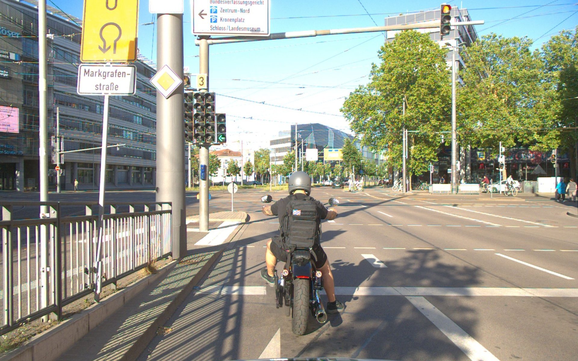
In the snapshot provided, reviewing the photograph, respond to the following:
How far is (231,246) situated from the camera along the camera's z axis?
1097cm

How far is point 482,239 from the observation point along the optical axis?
515 inches

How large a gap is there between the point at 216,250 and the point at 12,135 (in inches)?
2677

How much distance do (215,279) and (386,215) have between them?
46.0ft

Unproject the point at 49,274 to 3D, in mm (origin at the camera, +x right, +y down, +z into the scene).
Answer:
(-1980, 749, 3944)

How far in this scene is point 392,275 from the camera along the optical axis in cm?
786

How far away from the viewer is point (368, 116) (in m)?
62.4

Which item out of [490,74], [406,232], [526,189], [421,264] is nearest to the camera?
[421,264]

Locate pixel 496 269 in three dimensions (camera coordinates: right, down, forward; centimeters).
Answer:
(359, 155, 861)

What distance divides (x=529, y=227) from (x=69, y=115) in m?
72.2

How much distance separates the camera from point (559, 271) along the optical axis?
843cm

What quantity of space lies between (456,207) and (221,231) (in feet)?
56.0

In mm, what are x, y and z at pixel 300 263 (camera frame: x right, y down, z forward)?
(70, 793, 4706)

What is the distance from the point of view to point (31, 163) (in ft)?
237

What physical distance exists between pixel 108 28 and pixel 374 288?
15.5 ft

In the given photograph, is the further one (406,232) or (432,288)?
(406,232)

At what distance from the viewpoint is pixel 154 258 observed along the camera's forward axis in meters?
6.94

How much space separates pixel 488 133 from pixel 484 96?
10284 millimetres

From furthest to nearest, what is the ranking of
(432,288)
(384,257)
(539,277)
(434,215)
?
1. (434,215)
2. (384,257)
3. (539,277)
4. (432,288)

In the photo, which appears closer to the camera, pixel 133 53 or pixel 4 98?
pixel 133 53

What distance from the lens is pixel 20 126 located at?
216 feet

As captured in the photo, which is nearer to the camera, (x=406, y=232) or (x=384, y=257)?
(x=384, y=257)

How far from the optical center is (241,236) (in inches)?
512
